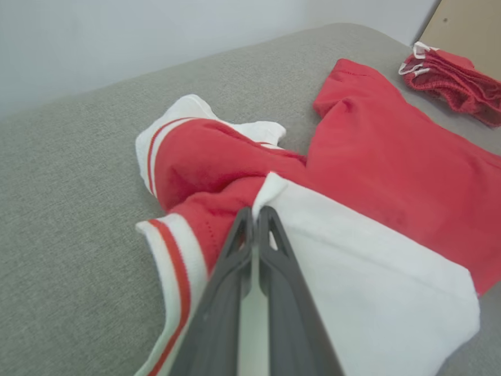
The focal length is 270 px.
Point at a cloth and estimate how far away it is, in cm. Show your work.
Location: (438, 72)
Edges: (452, 109), (473, 66)
Size in pixels = √((473 − 452)² + (109 − 66)²) = 48 px
Real size ≈ 5.3 cm
Distance from the camera = focal length × real size ÷ size in pixels = 270 × 5.3 ÷ 48 = 29.8 cm
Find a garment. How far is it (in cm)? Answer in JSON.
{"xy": [463, 207], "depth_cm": 23.1}
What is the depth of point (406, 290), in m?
0.131
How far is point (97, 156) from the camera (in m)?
0.202
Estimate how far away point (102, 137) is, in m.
0.217
